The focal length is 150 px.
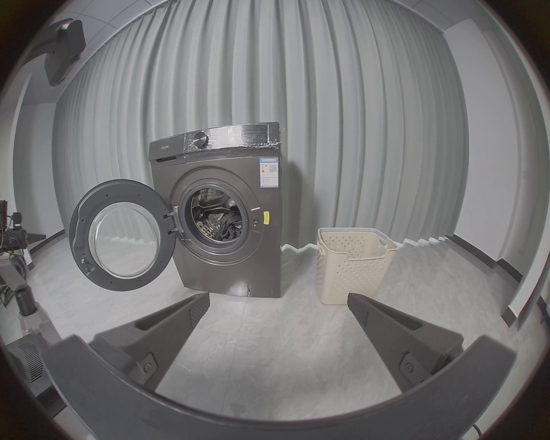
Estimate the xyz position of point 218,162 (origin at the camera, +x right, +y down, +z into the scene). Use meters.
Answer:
(-0.213, -0.218, 0.524)

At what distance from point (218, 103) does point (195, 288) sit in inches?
48.35

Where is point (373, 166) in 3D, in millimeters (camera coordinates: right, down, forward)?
(760, -419, 995)

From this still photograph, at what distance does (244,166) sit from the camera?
0.53m

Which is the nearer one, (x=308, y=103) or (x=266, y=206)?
(x=266, y=206)

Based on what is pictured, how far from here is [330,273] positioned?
631 millimetres

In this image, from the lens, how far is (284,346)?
0.51 m

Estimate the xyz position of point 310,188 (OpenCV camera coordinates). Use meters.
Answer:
(0.269, -0.238, 1.110)

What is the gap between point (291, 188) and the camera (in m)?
1.09

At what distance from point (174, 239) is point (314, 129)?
111.7cm

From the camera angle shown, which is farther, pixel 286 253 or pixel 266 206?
pixel 286 253

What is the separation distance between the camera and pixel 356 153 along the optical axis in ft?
3.21

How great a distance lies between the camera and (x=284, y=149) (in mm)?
1008

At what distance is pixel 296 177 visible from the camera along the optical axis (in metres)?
1.06

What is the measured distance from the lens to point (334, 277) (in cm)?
63.2

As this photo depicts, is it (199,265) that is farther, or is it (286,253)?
(286,253)

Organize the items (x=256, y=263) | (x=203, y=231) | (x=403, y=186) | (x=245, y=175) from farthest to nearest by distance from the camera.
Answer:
(x=403, y=186) > (x=203, y=231) > (x=256, y=263) > (x=245, y=175)

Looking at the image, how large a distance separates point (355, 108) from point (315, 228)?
0.99 meters

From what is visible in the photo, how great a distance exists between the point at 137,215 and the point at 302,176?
3.248ft

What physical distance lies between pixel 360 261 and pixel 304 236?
658mm

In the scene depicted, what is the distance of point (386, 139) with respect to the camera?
3.004 feet

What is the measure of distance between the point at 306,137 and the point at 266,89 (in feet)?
1.45

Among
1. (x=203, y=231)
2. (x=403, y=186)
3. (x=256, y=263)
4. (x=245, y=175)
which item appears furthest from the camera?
(x=403, y=186)
